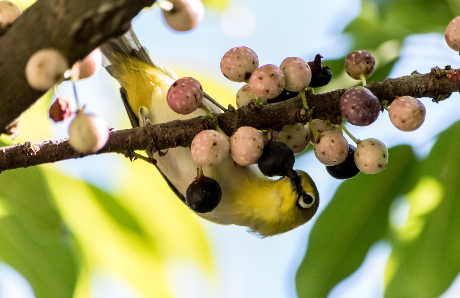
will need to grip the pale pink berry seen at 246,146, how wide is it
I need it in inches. Around 0.5 inches
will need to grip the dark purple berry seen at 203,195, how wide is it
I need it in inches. Around 0.4 inches
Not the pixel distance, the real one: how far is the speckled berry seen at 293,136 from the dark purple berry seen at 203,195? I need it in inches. Around 1.6 inches
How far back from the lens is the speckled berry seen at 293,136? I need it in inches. Around 9.3 inches
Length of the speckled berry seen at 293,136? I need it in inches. Around 0.6 inches
